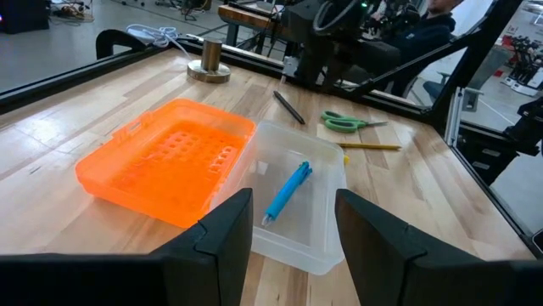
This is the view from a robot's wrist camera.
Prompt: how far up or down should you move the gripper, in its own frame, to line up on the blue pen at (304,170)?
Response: down: 9.2cm

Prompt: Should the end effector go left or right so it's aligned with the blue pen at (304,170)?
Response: right

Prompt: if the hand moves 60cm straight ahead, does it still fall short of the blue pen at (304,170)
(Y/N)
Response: N

